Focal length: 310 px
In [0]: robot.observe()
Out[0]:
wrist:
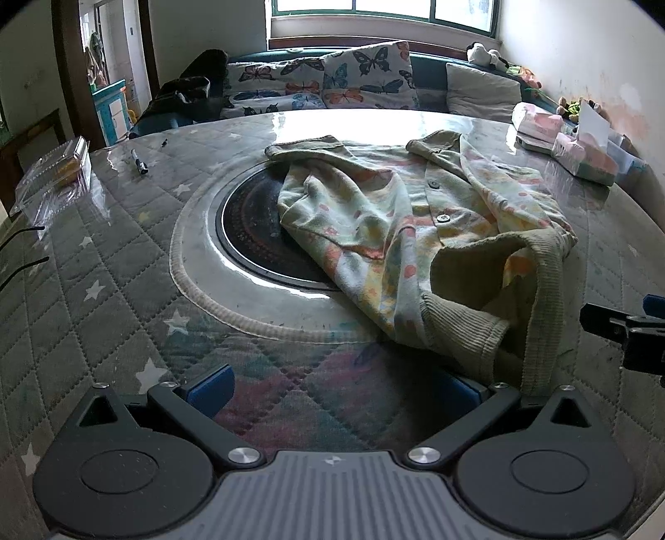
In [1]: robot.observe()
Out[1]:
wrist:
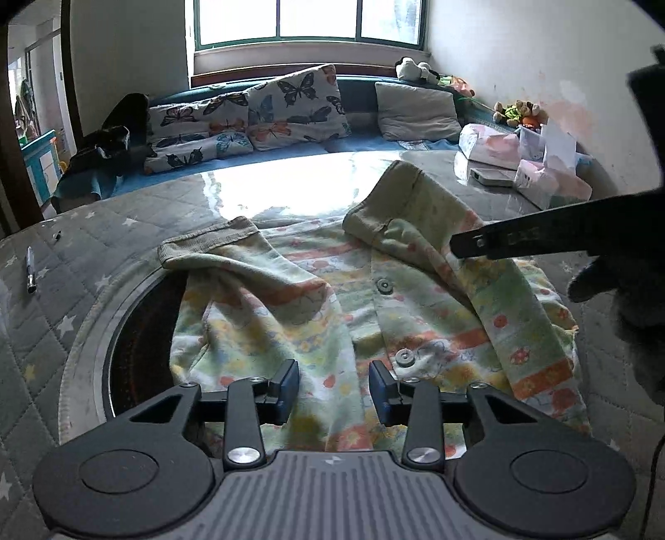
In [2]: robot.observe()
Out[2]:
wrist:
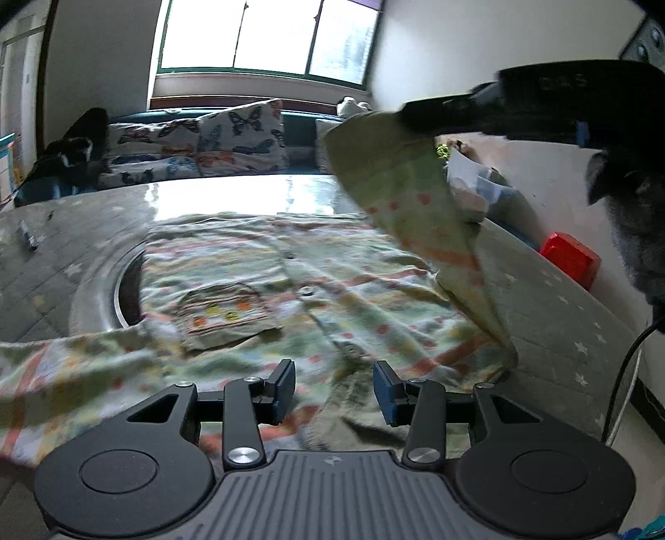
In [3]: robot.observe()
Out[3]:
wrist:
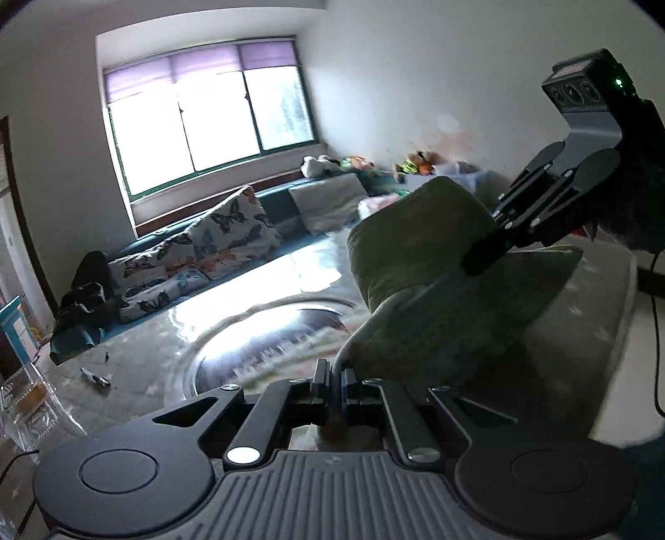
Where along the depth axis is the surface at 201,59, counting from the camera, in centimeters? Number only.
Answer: 215.3
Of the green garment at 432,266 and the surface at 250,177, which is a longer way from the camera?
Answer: surface at 250,177
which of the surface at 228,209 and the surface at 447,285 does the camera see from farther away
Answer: surface at 228,209
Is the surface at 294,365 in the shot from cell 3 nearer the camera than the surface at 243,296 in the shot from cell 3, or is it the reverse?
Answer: surface at 294,365 in the shot from cell 3
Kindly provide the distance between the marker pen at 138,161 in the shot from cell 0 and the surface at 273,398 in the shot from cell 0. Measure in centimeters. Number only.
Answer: 42.3
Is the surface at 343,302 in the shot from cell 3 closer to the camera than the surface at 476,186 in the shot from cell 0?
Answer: No.
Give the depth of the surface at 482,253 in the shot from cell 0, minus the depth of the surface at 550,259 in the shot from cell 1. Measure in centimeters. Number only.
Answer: -12.1
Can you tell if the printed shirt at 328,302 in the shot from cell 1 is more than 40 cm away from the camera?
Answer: No.
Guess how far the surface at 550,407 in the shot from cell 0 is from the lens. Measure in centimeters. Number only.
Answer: 6.8
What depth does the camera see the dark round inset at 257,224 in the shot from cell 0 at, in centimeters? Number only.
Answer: 26.9
